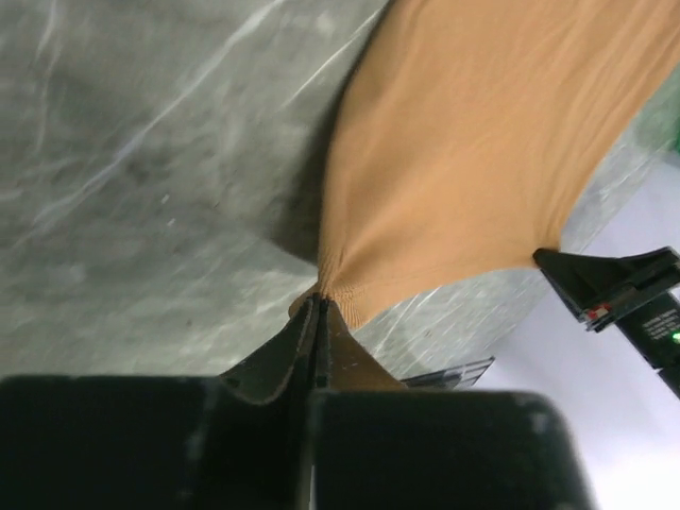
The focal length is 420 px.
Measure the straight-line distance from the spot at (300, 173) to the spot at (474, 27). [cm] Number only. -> 10.5
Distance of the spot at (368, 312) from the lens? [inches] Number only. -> 11.3
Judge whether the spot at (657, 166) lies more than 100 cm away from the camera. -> no
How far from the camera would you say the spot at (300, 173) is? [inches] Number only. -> 7.0
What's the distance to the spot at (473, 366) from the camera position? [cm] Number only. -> 73.3
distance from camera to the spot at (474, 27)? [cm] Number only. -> 18.7
